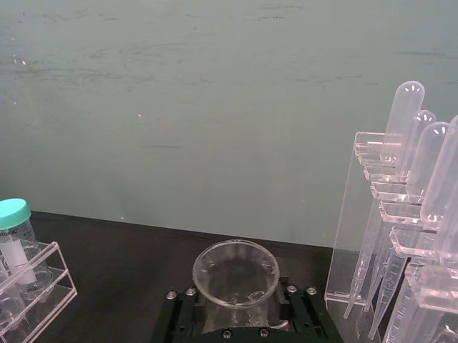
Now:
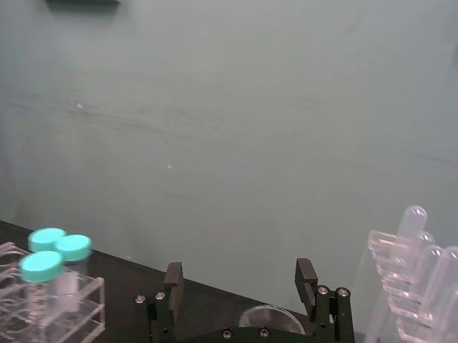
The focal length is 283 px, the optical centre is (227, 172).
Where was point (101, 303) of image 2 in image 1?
[66, 268]
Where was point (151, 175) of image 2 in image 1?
[122, 128]
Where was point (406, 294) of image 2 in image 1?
[402, 197]
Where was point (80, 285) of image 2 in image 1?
[32, 254]
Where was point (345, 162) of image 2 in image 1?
[328, 77]
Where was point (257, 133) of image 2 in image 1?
[227, 59]
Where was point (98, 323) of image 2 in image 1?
[70, 289]
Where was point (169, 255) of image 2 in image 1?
[160, 208]
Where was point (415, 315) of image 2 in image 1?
[414, 220]
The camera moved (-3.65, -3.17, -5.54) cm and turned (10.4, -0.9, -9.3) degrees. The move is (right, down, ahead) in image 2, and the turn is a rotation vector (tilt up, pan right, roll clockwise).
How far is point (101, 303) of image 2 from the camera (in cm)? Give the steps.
Match in image 1: (66, 268)
Lens distortion: small
Corrected for the turn = (66, 268) rotated by (-10.4, 0.9, 9.3) degrees = (42, 298)
Parallax in x = 42 - 101 = -59 px
Pixels from centre = 42 - 227 = -185 px
Depth = (focal length * move right - pixels from centre * move ahead) / parallax = (283 * (-3.65) - (-185) * (-5.54)) / (-59) = (-1032.95 - 1024.9) / (-59) = -2057.85 / (-59) = 34.9 cm
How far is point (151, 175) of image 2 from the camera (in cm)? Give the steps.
Match in image 1: (122, 128)
Lens distortion: small
Corrected for the turn = (122, 128) rotated by (-10.4, 0.9, 9.3) degrees = (133, 164)
Parallax in x = 133 - 151 = -18 px
Pixels from centre = 133 - 227 = -94 px
Depth = (focal length * move right - pixels from centre * move ahead) / parallax = (283 * (-3.65) - (-94) * (-5.54)) / (-18) = (-1032.95 - 520.76) / (-18) = -1553.71 / (-18) = 86.3 cm
